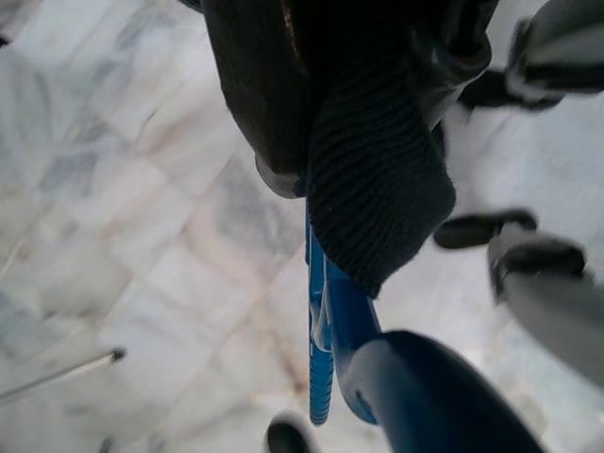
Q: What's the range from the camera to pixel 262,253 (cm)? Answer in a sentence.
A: The camera is 83.8 centimeters from pixel 262,253.
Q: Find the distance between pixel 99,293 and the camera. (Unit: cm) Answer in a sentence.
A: Its depth is about 95.2 centimeters.
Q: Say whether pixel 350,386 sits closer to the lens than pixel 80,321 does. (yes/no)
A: Yes.
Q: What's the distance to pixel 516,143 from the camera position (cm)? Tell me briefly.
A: Approximately 66.6 centimeters.
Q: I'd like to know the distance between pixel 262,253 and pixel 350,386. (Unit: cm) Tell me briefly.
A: Around 77.3 centimeters, point to point.
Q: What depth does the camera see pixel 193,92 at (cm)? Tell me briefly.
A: 78.6 centimeters, roughly.
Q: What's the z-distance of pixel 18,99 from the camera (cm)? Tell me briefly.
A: 88.4 centimeters from the camera.
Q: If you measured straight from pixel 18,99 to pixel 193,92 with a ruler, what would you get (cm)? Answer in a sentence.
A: It comes to 45.9 centimeters.
